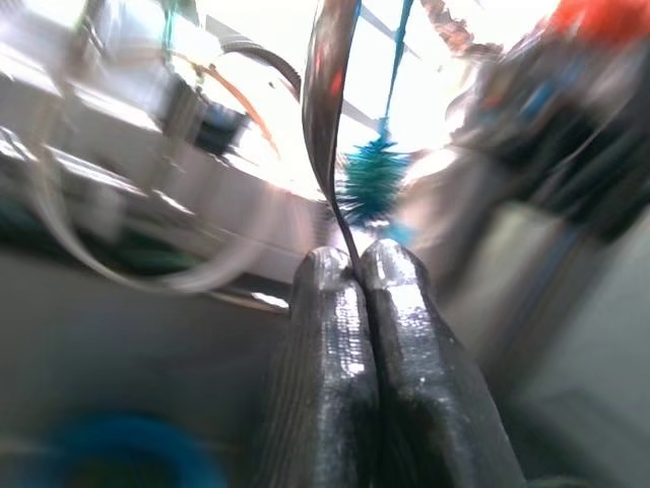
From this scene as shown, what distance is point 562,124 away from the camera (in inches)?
15.15

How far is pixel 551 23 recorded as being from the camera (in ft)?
1.25

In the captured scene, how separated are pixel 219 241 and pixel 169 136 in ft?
0.40

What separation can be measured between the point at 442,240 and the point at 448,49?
0.21m

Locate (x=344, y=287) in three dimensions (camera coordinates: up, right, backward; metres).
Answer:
(-0.007, 0.003, -0.073)

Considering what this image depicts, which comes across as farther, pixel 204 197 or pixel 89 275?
pixel 204 197

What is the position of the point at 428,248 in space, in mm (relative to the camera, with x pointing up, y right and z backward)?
(-2, 108, -432)

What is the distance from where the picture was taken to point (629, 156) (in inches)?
14.72

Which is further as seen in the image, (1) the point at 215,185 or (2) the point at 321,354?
(1) the point at 215,185

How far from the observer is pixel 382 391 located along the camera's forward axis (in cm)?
6.0

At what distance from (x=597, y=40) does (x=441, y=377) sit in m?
0.45

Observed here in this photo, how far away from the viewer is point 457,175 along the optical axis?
1.425 ft

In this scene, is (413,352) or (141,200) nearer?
(413,352)

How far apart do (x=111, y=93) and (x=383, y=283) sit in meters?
0.41

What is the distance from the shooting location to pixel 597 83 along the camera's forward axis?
37.3 centimetres

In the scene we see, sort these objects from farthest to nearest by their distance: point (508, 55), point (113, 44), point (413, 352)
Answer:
point (508, 55) → point (113, 44) → point (413, 352)

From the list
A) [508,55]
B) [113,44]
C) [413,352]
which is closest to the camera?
[413,352]

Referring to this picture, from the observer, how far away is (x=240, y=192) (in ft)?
1.50

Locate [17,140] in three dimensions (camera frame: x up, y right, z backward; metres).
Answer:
(0.093, -0.271, -0.347)

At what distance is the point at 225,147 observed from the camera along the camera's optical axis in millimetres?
444

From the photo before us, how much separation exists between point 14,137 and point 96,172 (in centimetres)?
7.0

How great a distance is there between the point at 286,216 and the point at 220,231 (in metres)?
0.08

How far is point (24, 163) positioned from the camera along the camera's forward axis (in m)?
0.34
